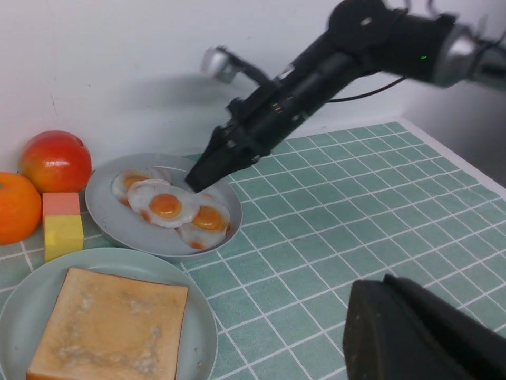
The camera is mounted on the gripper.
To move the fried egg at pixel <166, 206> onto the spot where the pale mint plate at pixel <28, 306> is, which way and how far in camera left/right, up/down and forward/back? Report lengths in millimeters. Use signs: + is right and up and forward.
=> [-117, -88, -134]
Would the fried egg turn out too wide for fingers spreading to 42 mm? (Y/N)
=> Y.
